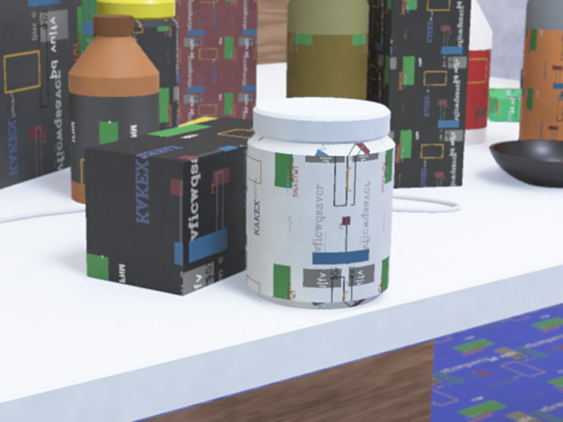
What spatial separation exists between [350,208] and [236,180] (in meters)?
0.094

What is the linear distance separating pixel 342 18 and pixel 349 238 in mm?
328

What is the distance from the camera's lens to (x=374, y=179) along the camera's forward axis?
679 mm

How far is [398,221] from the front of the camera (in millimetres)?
896

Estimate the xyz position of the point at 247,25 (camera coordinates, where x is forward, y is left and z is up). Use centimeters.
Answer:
(124.6, 3.4, 18.4)

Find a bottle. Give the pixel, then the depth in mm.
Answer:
[110,93], 906 mm

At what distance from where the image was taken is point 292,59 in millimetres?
983

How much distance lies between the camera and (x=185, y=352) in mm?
620

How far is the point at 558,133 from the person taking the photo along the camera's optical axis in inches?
42.69

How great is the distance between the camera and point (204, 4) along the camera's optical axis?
122.9 cm

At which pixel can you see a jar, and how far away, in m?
(319, 202), 0.671 m

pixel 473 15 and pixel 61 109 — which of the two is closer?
pixel 61 109

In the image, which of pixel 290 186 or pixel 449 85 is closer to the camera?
pixel 290 186

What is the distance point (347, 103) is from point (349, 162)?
2.32 inches

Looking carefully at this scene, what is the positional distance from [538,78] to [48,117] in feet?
1.368

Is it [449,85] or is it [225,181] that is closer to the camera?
[225,181]

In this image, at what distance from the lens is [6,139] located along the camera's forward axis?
97.6 cm

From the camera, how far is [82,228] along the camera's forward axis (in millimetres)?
861

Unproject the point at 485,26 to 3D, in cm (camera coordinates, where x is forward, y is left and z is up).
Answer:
(118.9, -19.2, 17.4)
